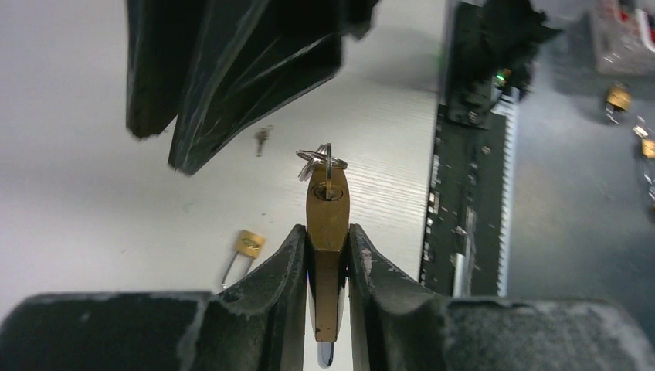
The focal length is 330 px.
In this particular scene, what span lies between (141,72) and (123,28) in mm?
394

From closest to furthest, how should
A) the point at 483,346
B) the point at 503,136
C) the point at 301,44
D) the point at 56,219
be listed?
the point at 483,346 < the point at 301,44 < the point at 56,219 < the point at 503,136

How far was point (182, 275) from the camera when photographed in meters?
0.389

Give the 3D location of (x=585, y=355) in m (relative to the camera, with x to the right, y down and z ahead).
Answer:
(0.023, 0.015, 0.030)

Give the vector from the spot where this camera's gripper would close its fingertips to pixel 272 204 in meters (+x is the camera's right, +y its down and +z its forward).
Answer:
(-0.074, 0.004, 0.272)

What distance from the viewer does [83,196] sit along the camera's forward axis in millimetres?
380

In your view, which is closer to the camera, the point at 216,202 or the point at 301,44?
the point at 301,44

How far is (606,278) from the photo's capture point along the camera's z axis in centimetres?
49.9

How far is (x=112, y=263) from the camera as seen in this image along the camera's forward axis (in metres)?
0.376

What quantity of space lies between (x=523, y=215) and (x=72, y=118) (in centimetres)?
60.8

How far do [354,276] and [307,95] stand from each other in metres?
0.395

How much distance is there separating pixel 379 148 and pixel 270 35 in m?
0.356

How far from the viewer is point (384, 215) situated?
1.471 feet

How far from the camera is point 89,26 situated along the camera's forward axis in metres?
0.409

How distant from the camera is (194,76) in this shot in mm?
105

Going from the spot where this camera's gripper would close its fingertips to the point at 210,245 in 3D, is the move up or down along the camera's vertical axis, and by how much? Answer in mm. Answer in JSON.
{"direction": "down", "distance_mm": 52}

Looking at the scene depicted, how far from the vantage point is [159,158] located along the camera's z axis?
1.320 ft

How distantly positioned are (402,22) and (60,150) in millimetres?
481

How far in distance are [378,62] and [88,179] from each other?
400mm

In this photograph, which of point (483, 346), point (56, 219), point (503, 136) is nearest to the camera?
point (483, 346)

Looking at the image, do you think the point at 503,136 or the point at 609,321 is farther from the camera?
the point at 503,136

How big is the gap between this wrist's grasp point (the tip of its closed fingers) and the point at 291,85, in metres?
0.063

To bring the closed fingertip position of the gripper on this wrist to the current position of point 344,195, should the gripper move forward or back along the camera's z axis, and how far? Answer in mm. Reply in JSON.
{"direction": "back", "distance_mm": 18}

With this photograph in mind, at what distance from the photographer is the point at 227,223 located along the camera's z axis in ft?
1.336

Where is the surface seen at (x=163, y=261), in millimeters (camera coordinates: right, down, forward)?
(-197, 87, 387)

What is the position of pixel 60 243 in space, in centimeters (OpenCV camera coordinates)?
(-30.4, 6.4, 36.9)
